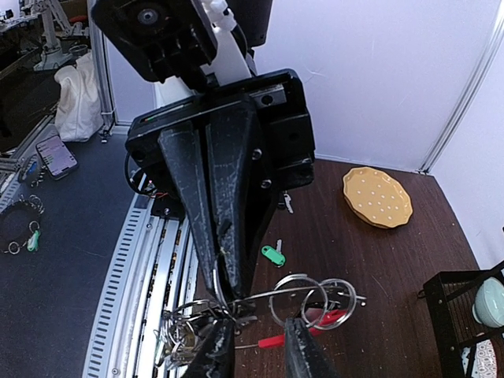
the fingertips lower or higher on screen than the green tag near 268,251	lower
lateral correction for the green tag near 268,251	right
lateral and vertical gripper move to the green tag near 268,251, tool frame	right: 23 millimetres, down: 214 millimetres
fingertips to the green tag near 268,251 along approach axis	334 millimetres
